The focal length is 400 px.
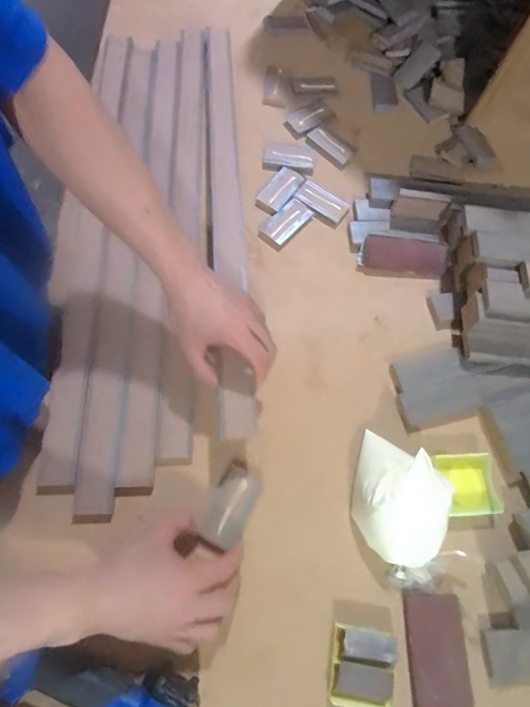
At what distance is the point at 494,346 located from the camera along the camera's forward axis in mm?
498

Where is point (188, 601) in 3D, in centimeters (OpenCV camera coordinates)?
(-7.0, 22.5, 35.8)

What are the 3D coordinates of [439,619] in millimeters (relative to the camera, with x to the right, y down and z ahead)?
(179, 273, 406)

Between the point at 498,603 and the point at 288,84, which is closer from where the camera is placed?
the point at 498,603

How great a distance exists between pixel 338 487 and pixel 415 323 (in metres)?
0.244

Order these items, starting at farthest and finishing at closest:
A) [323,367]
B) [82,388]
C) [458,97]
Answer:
[458,97], [323,367], [82,388]

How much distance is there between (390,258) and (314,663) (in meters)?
0.491

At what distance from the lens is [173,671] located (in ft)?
1.219

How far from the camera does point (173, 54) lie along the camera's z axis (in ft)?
2.162

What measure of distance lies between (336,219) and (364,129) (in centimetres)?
19.5

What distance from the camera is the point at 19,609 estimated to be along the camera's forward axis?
30.3 centimetres

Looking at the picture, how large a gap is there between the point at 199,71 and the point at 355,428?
0.621 metres

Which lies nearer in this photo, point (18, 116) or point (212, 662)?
point (18, 116)

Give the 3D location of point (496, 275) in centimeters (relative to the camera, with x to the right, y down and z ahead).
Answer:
(28.6, -9.6, 48.9)

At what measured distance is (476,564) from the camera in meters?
0.431

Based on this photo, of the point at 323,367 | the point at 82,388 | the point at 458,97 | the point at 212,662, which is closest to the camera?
the point at 212,662

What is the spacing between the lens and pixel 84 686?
350 mm

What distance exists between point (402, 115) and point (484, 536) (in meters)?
0.653

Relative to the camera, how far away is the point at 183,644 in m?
0.365

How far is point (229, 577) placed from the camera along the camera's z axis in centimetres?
38.3

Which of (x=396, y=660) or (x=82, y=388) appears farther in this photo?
(x=82, y=388)

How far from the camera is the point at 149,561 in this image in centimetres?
36.7

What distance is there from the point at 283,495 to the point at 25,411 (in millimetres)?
287
